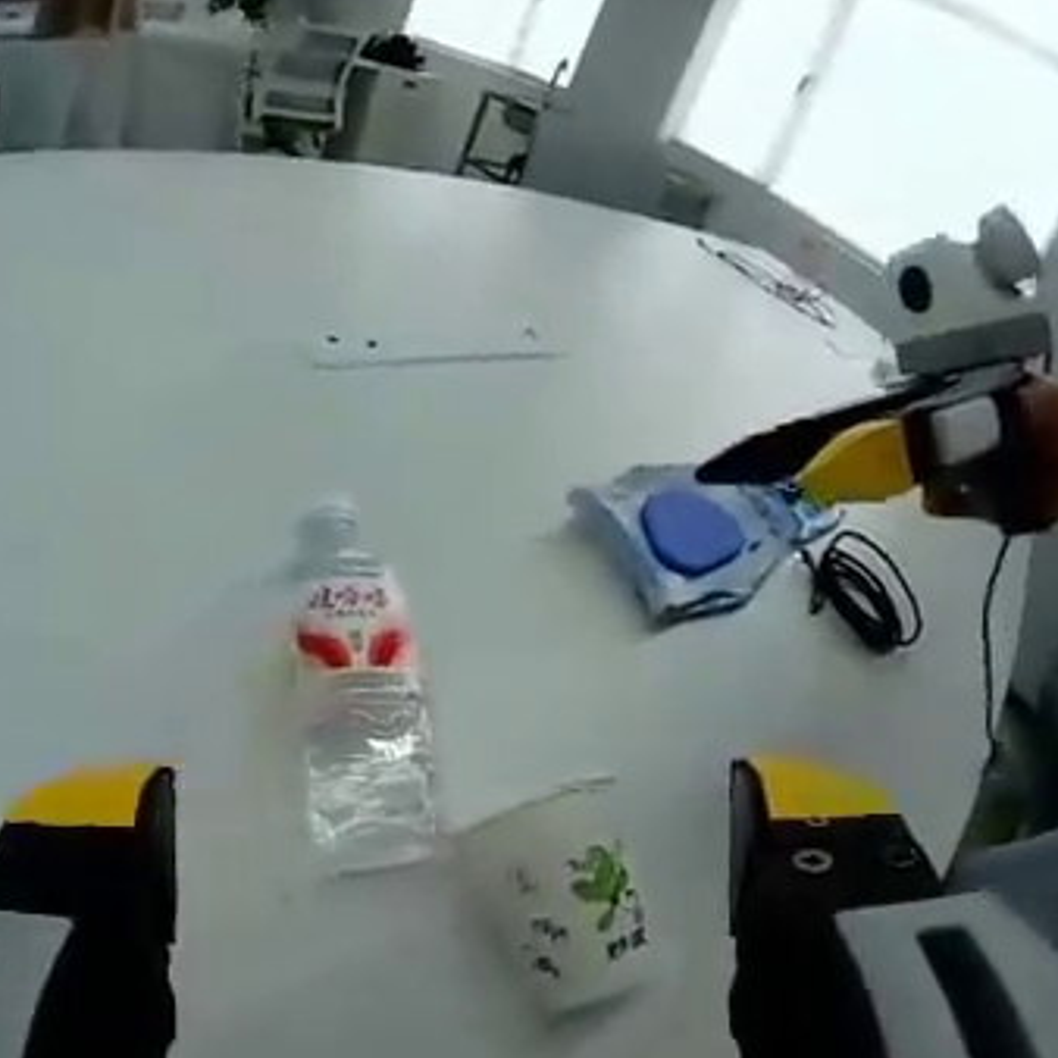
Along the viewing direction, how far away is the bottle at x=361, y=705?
approx. 232mm
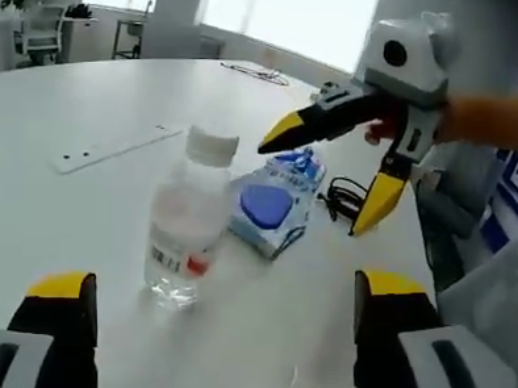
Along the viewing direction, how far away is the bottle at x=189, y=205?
approx. 176mm
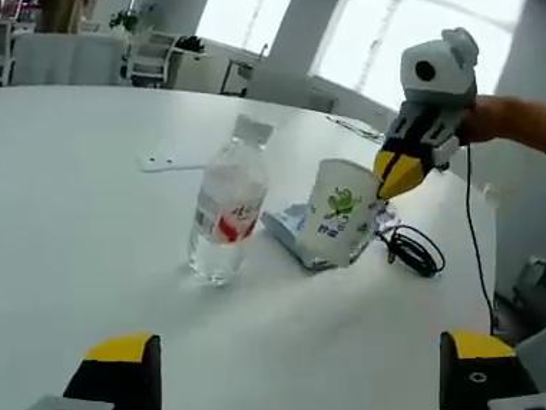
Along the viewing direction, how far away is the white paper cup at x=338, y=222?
approx. 250mm
